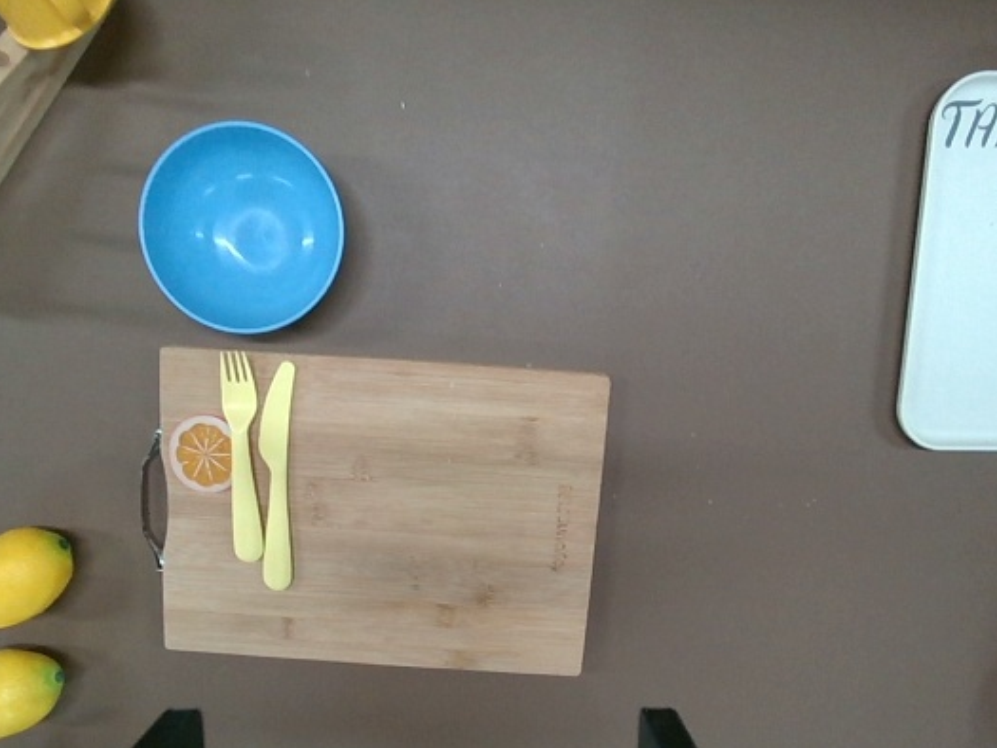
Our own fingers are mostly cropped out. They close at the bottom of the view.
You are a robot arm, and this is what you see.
Does the TCP fall short of the cutting board at (449,481) after 200 millimetres along its heading? (yes/no)
Answer:
Yes.
How much do the fingers need to go left or right to get in line with the orange?
Answer:
188 millimetres to the left.
What distance along the pointing axis separates the jaws from the orange?
Answer:
380 millimetres.
Say whether the blue bowl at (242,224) is left of the gripper. (yes/no)
Answer:
Yes.
